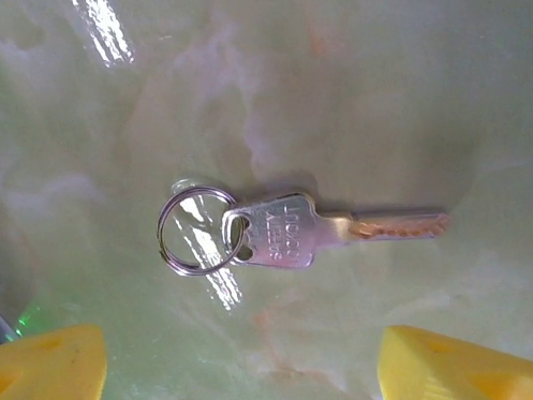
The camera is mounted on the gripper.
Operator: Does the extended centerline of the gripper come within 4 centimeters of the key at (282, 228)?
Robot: Yep
